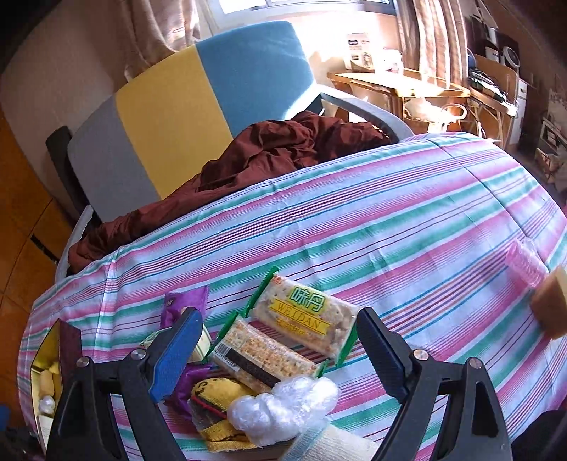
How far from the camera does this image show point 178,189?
48.2 cm

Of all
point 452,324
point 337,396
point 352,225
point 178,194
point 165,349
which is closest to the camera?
point 165,349

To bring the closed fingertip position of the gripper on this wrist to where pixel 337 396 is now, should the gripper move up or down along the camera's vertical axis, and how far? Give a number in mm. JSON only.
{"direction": "down", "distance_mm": 66}

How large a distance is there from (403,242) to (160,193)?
2.988 feet

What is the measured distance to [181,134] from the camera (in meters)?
0.687

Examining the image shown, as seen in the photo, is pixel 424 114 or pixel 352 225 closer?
pixel 352 225

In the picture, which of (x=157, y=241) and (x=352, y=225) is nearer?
(x=352, y=225)

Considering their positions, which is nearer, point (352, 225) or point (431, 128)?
point (352, 225)

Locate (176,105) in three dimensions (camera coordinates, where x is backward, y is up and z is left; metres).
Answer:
(-0.613, 0.527, 0.379)

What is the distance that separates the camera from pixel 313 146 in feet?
1.634

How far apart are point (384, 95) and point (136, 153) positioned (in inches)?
38.42

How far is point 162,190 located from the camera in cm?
80.9

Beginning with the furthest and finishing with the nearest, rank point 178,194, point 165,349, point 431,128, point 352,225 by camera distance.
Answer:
point 431,128 → point 178,194 → point 352,225 → point 165,349

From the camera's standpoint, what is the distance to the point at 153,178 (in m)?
0.766

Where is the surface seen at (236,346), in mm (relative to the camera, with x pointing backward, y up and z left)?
(-182, -91, 39)

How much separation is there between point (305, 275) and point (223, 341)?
110mm

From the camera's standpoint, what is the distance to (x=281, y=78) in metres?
0.632

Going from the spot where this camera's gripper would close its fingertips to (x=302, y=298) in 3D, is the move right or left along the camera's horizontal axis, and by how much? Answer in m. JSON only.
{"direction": "right", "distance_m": 0.021}

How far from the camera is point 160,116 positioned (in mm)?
623

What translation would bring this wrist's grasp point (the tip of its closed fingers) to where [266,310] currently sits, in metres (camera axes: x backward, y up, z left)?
(-0.076, -0.024, 0.013)

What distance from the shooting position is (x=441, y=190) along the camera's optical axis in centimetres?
25.2

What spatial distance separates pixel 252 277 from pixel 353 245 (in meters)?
0.122

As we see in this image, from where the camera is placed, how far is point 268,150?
1.572 ft

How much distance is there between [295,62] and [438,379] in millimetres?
923

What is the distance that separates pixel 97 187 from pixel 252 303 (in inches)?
39.49

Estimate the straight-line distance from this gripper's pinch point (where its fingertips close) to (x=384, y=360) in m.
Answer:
0.071

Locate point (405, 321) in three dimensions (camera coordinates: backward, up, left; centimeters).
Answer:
(-17.4, -7.1, -12.1)
